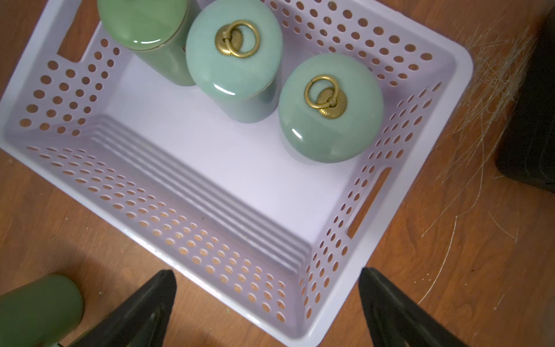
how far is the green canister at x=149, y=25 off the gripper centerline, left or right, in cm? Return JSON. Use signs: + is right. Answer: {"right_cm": -10}
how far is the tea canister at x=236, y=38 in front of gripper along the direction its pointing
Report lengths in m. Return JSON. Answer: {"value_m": 0.10}
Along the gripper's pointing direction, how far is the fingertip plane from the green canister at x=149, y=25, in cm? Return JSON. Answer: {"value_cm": 12}
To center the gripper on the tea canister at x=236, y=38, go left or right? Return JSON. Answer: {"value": "left"}
